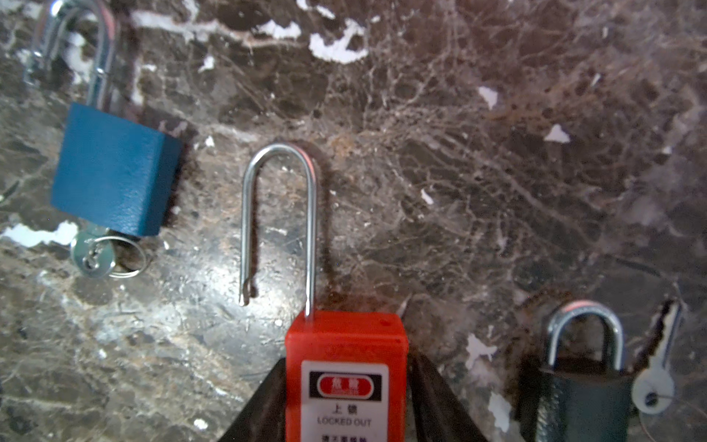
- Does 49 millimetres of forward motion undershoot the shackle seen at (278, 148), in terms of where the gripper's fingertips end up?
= No.
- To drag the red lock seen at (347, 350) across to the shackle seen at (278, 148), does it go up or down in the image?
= up
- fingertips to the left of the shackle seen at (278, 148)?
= No.
